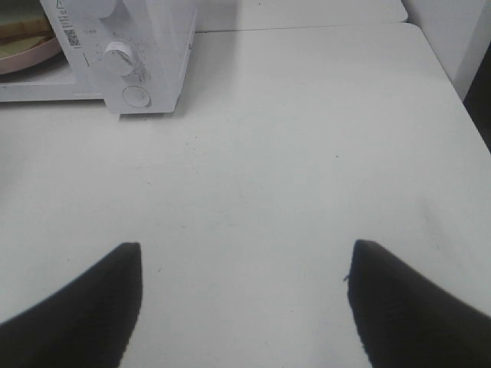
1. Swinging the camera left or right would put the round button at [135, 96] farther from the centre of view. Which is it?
right
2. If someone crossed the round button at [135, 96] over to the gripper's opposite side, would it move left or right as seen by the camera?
right
